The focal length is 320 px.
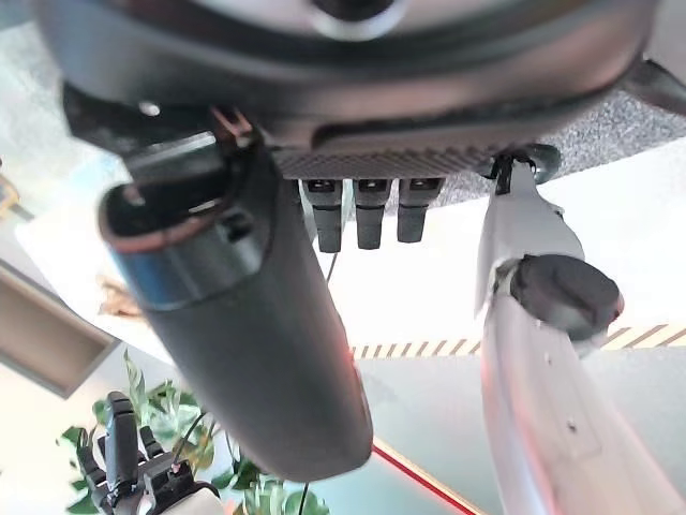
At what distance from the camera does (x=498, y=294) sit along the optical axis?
1.028ft

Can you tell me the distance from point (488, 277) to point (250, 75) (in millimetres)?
329

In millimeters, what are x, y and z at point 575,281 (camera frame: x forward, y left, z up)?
(309, -223, -13)

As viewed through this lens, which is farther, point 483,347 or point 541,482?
point 483,347

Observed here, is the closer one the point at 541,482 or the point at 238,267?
the point at 238,267

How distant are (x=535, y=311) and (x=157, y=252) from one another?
32.2 cm

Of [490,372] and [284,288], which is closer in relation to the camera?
[284,288]

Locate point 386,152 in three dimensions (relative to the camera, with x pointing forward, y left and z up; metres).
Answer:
(0.069, -0.010, 0.025)

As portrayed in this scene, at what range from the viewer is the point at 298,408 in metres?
0.075

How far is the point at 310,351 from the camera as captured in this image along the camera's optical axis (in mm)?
74

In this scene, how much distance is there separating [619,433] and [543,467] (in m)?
0.063

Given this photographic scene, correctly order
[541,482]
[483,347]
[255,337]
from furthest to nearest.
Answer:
[483,347]
[541,482]
[255,337]

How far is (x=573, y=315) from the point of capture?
0.289m

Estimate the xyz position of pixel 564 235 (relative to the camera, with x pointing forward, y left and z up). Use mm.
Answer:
(376, -259, 38)

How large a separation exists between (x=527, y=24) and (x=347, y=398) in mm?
85

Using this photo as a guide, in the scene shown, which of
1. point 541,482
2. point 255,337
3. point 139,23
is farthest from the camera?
point 541,482

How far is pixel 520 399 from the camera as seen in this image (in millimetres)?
240

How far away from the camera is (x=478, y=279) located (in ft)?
1.157

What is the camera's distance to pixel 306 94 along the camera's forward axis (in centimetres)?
5.2

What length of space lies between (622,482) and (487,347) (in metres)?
0.118

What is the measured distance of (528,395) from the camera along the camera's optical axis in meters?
0.241

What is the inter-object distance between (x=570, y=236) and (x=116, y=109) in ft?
1.454

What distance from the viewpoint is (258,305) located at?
0.198 ft
